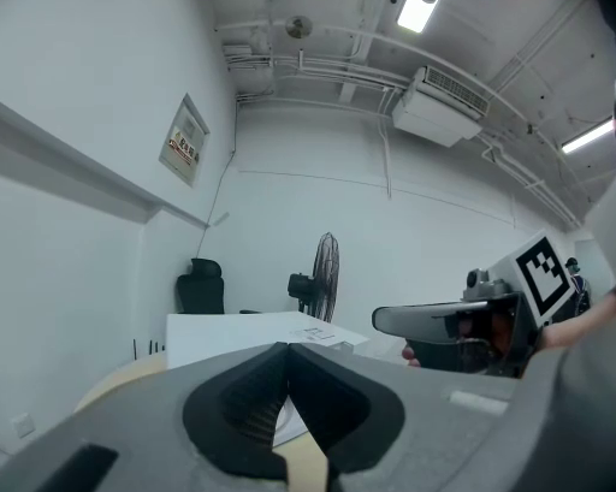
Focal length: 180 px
- distance from the point at <402, 301> to the point at <409, 247>?
A. 29 centimetres
B. 59 centimetres
- B. 59 centimetres
- Can you tell if the point at <341, 260> is more than 120 centimetres away from the camera?
A. No
B. Yes
- B. Yes
- Estimate depth: the microwave located at <250, 332>.
A. 38 centimetres
B. 23 centimetres
C. 61 centimetres
- A. 38 centimetres
- Compute the depth of the point at <306, 187> in camera coordinates.
A. 402 centimetres
B. 85 centimetres
C. 185 centimetres
- C. 185 centimetres
- Can you tell how far the point at <402, 301> is from the camera?
A. 183 centimetres
B. 130 centimetres
- A. 183 centimetres
- Quick one: the point at <137, 254> nearer the lens than the point at <409, 247>?
A. No
B. Yes
- B. Yes
